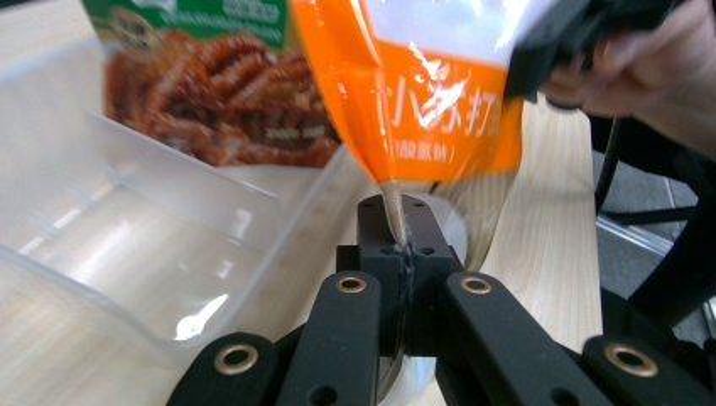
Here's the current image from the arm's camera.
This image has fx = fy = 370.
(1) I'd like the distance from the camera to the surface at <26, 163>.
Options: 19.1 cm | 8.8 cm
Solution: 19.1 cm
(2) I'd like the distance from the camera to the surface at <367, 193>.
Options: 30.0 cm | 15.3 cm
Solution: 30.0 cm
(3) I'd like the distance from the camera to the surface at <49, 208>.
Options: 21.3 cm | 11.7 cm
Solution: 21.3 cm
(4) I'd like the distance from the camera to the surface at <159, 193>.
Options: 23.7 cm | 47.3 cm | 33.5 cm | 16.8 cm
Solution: 23.7 cm
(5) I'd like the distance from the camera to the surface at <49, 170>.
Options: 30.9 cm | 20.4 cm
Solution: 20.4 cm
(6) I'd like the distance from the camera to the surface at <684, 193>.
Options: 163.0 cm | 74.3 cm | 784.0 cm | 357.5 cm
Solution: 163.0 cm
